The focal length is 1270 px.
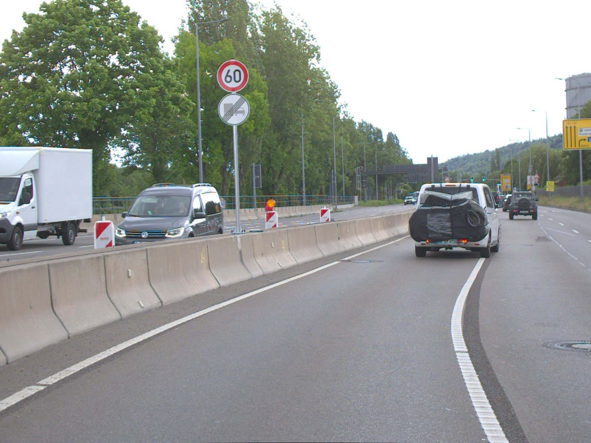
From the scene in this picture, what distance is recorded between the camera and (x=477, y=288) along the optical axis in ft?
69.5

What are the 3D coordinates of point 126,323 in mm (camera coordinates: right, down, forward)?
(-1969, 1188, 14780)

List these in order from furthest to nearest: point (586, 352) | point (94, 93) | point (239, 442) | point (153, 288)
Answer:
point (94, 93) → point (153, 288) → point (586, 352) → point (239, 442)

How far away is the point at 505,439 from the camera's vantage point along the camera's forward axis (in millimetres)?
8185

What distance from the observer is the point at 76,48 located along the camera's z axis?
6192 centimetres

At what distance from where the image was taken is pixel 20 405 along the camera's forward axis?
914cm

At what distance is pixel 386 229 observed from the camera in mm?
42034

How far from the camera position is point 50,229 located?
123ft

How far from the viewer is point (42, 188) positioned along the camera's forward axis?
37.1 m

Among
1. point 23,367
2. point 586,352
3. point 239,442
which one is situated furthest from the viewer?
point 586,352

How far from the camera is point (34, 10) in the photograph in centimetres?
6374

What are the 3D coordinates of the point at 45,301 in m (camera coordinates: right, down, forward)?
(-2.50, 0.80, 12.67)

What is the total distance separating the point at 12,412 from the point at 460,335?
647 centimetres

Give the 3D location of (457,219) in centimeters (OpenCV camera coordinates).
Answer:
(377, -6, 2950)

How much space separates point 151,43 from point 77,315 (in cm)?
5159

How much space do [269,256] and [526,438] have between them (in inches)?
646

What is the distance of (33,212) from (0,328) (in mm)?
25743

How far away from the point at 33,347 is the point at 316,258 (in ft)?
55.6

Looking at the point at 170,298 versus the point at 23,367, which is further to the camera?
the point at 170,298

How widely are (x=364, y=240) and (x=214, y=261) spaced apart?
53.2ft

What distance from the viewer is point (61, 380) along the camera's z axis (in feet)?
34.2

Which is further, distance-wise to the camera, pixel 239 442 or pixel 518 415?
pixel 518 415

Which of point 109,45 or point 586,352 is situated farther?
point 109,45
